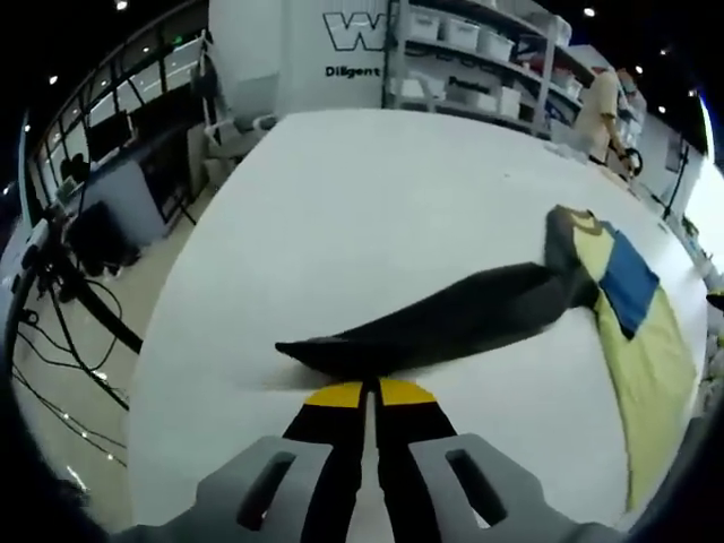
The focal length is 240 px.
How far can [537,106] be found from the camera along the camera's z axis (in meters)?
1.507

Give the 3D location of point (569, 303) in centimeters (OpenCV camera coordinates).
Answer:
(18.4, 3.0, 16.0)

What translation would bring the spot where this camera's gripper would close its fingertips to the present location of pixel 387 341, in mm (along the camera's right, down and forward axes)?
(13, -13, 1)

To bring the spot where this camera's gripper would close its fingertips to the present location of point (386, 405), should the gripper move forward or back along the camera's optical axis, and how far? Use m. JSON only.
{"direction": "back", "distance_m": 0.045}

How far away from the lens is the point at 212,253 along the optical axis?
0.206 meters

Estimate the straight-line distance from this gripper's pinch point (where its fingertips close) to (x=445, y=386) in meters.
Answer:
0.056

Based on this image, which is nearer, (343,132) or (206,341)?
(206,341)

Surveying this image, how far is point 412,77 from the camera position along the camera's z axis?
5.210 feet

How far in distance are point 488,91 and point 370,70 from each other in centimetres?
137.4

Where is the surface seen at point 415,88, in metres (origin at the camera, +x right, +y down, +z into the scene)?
(0.421, -1.582, 1.618)

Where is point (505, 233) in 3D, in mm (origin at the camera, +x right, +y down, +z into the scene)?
(157, -43, 240)

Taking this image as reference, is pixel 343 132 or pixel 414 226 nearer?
pixel 414 226

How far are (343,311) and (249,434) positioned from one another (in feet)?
0.352

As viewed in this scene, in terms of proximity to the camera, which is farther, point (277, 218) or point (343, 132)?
point (343, 132)

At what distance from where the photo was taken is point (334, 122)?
22.01 inches

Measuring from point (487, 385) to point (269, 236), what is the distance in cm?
22.5

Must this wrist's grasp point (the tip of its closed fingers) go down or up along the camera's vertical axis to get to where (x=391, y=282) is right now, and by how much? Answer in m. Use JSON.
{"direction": "up", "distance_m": 0.042}

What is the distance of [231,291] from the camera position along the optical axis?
17.6 centimetres

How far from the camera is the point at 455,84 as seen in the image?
1.893 metres

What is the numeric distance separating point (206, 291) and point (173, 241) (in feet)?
5.847

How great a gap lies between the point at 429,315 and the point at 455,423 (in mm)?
70

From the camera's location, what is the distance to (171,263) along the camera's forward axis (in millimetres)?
1220

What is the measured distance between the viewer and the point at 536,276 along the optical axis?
0.156m

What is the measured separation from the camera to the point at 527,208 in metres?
0.288

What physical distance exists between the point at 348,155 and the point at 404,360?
0.348m

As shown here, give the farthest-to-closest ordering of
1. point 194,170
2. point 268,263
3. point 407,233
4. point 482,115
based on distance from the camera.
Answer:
point 482,115, point 194,170, point 407,233, point 268,263

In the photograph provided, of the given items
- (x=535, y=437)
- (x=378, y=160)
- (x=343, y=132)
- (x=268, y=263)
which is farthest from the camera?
(x=343, y=132)
